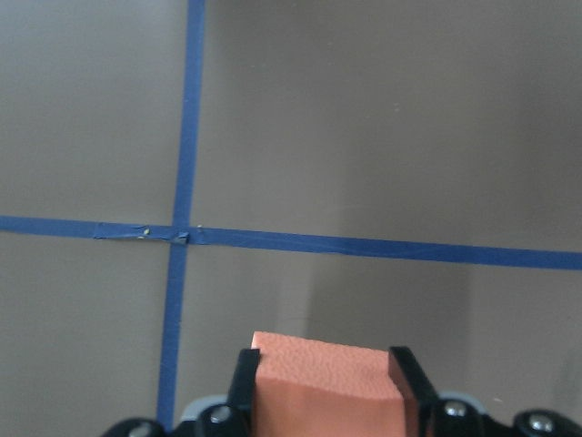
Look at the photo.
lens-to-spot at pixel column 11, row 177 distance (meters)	0.241
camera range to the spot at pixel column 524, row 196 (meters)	0.226
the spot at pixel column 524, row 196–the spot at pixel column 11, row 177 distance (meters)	0.286
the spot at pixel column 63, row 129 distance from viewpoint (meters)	0.241
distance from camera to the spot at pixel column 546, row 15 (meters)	0.231
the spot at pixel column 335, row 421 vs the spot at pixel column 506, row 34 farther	spot at pixel column 506, row 34
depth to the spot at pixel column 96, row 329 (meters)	0.232
